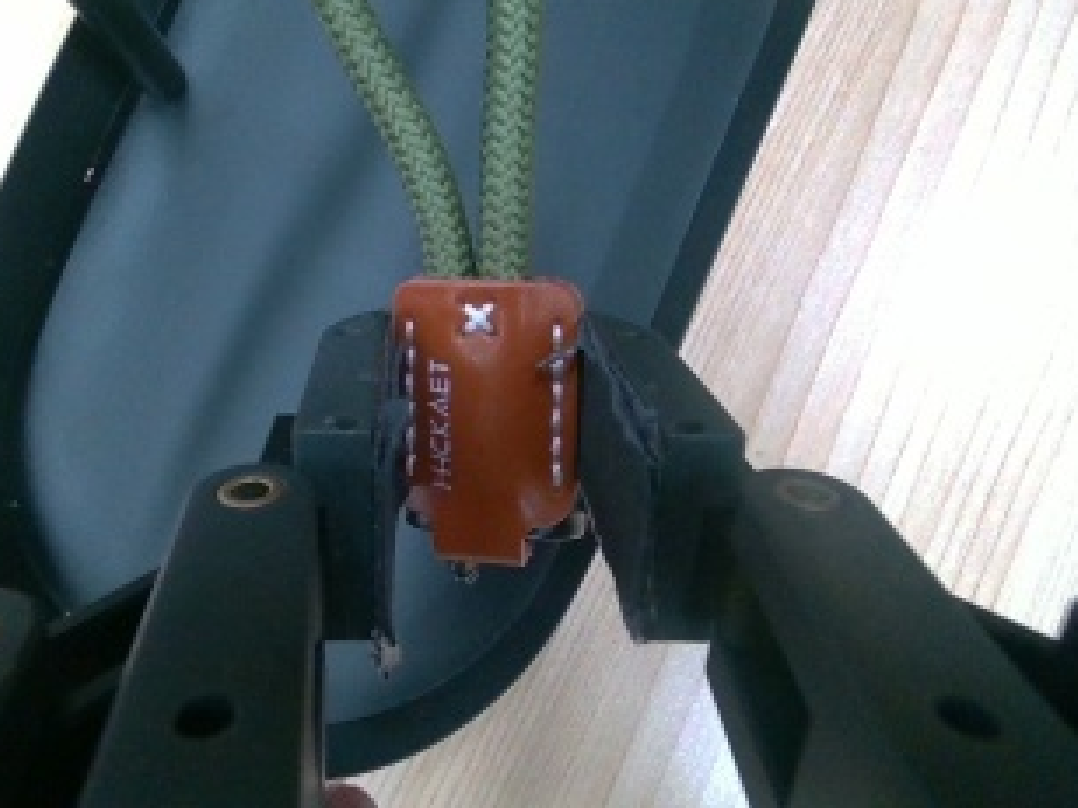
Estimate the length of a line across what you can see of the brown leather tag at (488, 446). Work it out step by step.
True size ≈ 3.8 cm
Edge pixels: (488, 281), (488, 561)
Size in pixels = 561 - 281 = 280 px
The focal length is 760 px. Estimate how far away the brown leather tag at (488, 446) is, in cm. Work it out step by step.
Distance = focal length × true size / size in pixels = 760 × 3.8 / 280 = 10.3 cm
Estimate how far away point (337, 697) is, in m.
0.192
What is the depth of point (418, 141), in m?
0.101
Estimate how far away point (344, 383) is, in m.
0.090
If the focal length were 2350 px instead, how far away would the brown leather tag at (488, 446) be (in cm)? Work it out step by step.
Distance = focal length × true size / size in pixels = 2350 × 3.8 / 280 = 31.9 cm
